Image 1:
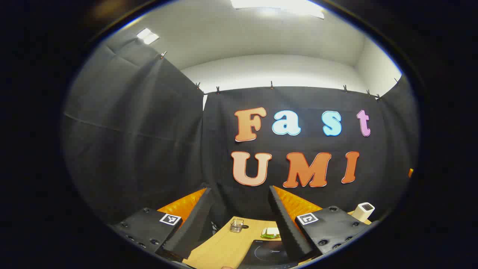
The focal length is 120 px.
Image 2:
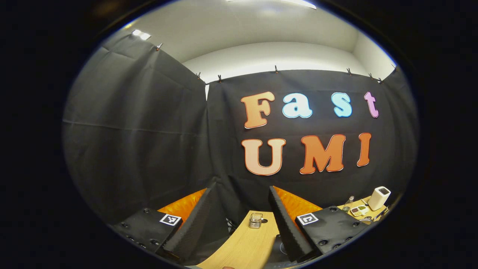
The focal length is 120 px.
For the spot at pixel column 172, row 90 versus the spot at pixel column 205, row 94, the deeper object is the spot at pixel column 205, row 94.
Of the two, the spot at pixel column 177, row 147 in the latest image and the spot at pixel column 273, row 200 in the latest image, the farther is the spot at pixel column 177, row 147 in the latest image.
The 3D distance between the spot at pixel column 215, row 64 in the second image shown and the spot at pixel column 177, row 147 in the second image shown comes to 2.82 meters.
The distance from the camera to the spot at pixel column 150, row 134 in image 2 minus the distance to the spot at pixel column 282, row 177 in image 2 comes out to -0.29 meters.
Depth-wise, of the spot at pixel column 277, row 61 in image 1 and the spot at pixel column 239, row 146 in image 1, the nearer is the spot at pixel column 239, row 146 in image 1.
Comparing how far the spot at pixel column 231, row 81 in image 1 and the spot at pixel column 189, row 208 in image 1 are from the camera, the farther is the spot at pixel column 231, row 81 in image 1.
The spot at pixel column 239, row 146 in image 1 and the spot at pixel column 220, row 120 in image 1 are 0.36 meters apart.
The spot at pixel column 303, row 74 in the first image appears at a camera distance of 1.95 meters.
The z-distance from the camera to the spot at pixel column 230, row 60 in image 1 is 2.73 meters.
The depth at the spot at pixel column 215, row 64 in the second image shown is 2.50 meters.
